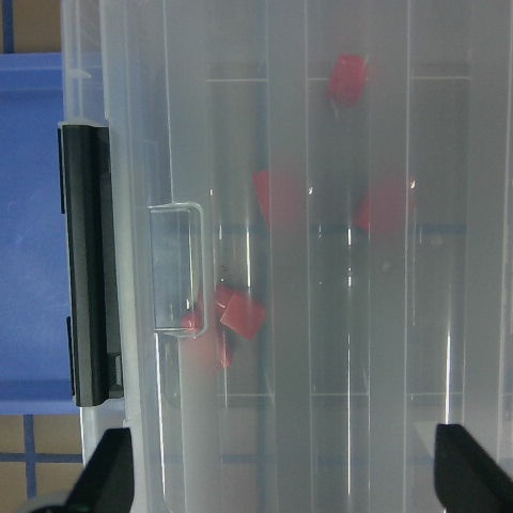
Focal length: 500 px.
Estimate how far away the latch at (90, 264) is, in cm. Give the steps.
True size ~ 17.3 cm
Edges: (82, 123), (98, 405)
Size in pixels = sqrt((98 - 82)**2 + (405 - 123)**2) = 282 px
Distance from the camera = focal length * true size / size in pixels = 500 * 17.3 / 282 = 30.7 cm
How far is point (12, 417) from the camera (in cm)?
49.9
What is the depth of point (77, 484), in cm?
11.5
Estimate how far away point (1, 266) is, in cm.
48.0
